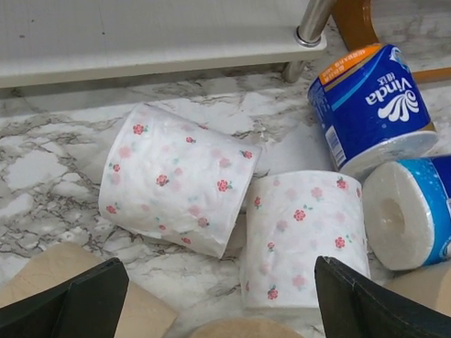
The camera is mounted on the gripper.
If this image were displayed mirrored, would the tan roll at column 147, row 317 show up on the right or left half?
right

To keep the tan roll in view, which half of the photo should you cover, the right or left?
right

